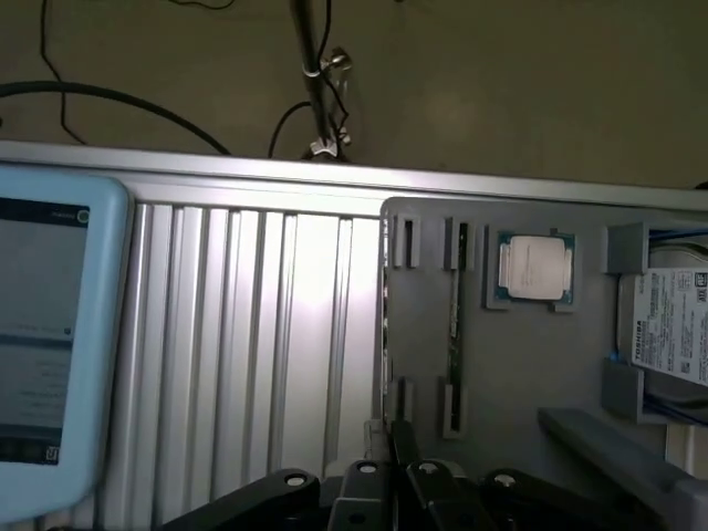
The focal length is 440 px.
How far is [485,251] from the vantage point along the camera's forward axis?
299mm

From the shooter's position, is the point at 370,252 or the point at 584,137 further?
the point at 584,137

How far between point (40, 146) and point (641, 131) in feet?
4.55

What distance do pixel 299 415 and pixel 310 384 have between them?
0.076ft

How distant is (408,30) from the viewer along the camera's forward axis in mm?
1187

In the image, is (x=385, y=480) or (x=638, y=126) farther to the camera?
(x=638, y=126)

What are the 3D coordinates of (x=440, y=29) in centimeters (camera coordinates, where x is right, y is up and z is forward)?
(24.2, 66.6, 119.1)

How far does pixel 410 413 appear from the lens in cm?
28.3

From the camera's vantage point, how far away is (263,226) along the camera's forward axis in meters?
0.31

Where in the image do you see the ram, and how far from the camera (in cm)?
[454,321], 29.7 cm

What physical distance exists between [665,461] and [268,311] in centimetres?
24.2

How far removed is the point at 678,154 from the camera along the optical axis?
1.19m

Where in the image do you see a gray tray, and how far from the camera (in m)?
[531, 375], 0.302 m

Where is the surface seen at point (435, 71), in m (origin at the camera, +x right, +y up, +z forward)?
(0.225, 0.546, 1.185)

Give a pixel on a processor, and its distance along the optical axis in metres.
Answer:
(535, 268), 0.291 metres

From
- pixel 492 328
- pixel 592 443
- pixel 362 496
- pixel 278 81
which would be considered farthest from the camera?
pixel 278 81

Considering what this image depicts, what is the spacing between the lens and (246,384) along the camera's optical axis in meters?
0.31

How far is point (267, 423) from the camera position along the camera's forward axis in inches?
12.10

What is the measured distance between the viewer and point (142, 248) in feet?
1.01

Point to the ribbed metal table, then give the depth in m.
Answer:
(302, 314), 0.310 m

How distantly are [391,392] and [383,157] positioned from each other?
0.96 metres
